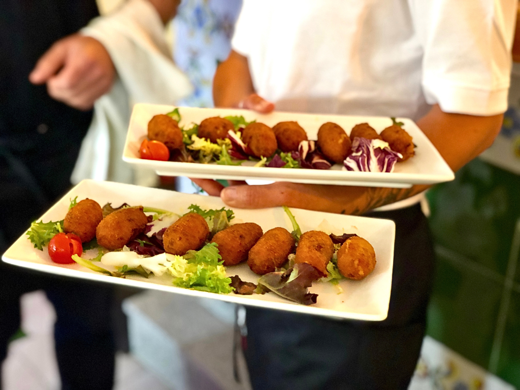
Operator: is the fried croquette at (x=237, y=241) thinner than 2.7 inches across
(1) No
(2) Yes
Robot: (2)
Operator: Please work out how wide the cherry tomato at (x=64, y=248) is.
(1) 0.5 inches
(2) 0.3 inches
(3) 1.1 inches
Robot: (3)
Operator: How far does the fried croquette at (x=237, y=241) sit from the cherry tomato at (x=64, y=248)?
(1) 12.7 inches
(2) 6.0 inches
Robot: (2)
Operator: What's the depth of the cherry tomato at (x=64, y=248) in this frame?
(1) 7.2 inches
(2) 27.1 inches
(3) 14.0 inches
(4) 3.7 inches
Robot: (2)
